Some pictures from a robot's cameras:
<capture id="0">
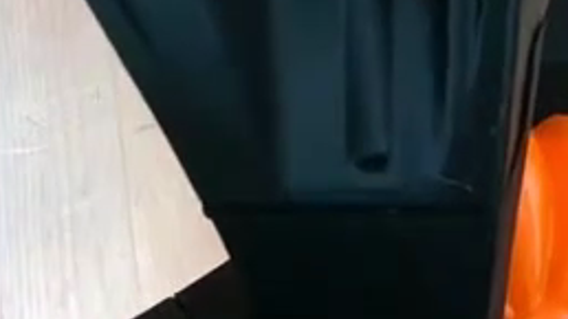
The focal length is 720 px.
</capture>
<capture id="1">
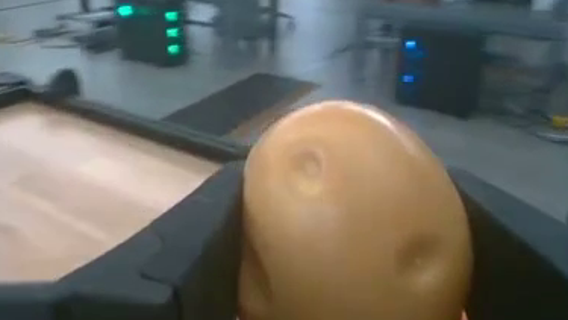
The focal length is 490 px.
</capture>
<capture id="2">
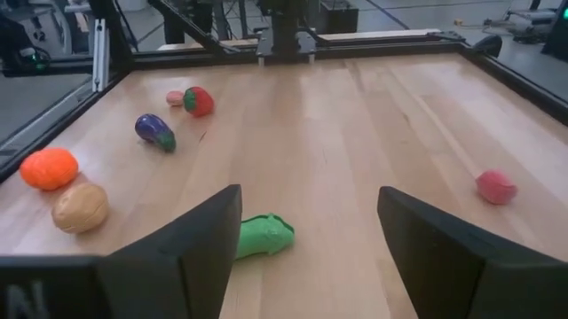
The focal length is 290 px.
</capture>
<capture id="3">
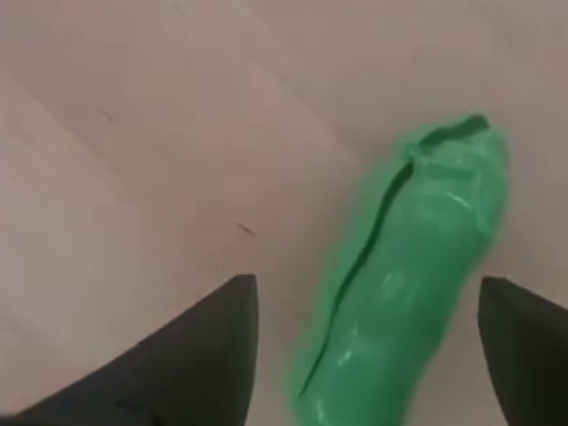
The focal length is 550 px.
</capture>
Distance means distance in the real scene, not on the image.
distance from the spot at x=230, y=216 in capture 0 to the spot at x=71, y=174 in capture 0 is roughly 23 cm
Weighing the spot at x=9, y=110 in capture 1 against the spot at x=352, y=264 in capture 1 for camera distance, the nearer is the spot at x=352, y=264 in capture 1.
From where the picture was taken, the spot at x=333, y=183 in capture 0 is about 6 cm away.
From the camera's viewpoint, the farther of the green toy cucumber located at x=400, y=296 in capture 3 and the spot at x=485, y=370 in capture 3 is the spot at x=485, y=370 in capture 3.
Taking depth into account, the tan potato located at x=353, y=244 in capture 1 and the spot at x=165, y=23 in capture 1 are 351 cm apart.
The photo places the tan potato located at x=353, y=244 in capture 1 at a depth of 8 cm.
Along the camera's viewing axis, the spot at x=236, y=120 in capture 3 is 15 cm out.
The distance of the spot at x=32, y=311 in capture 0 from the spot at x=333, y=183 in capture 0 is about 22 cm.
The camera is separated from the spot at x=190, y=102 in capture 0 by 6 cm.
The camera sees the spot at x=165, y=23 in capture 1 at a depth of 335 cm.
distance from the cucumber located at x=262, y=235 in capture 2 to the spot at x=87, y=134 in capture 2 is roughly 36 cm
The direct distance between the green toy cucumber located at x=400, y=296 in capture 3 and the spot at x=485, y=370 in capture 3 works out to 5 cm.
